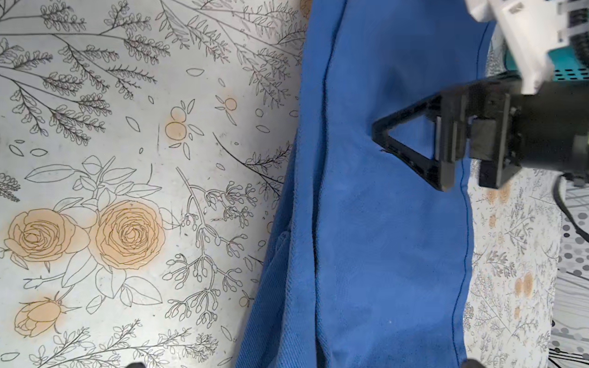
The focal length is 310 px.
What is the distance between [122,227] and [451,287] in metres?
0.326

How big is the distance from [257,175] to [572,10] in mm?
225

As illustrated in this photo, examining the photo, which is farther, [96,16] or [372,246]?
[372,246]

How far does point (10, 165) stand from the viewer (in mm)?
155

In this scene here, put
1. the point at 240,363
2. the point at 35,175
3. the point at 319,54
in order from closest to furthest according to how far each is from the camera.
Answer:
the point at 35,175
the point at 240,363
the point at 319,54

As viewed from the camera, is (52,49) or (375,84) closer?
(52,49)

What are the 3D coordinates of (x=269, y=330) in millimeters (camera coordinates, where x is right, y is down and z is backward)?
(-17, 97, -216)

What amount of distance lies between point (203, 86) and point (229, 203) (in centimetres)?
7.5

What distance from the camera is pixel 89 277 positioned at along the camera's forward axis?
0.173m

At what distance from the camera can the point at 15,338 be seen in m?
0.155

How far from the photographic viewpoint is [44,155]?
0.162 meters

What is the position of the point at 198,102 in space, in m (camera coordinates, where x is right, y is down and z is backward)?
(-0.062, -0.050, -0.207)

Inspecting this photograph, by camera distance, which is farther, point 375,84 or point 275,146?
point 375,84

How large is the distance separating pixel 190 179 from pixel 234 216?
3.9cm

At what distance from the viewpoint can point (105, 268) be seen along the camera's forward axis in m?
0.177

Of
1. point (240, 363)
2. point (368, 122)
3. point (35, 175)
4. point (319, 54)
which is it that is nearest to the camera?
point (35, 175)

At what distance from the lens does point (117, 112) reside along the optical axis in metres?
0.181

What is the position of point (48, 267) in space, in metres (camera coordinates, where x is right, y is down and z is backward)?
(-0.129, 0.041, -0.163)

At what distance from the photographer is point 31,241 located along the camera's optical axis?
0.159 m

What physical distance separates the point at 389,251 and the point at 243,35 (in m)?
0.204

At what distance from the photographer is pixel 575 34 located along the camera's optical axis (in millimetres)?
199

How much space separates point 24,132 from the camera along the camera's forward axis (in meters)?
0.158

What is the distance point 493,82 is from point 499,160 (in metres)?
0.049
